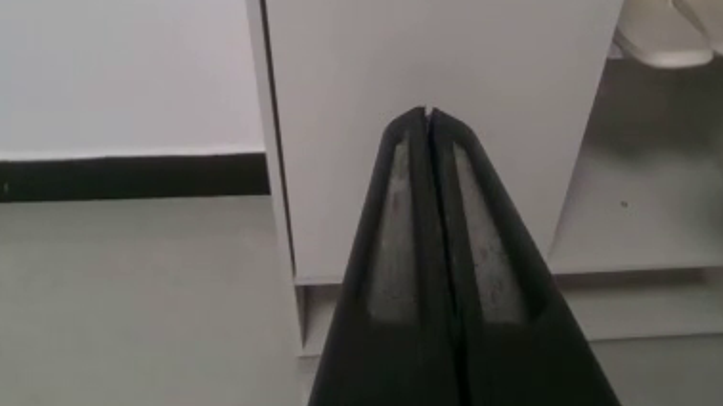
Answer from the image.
the surface at (349, 52) vs the surface at (104, 14) nearer	The surface at (349, 52).
the surface at (635, 249) range from camera	69 centimetres.
sensor-to-surface at (549, 25) distance	45 centimetres.
the surface at (425, 41) depth value	45 centimetres.
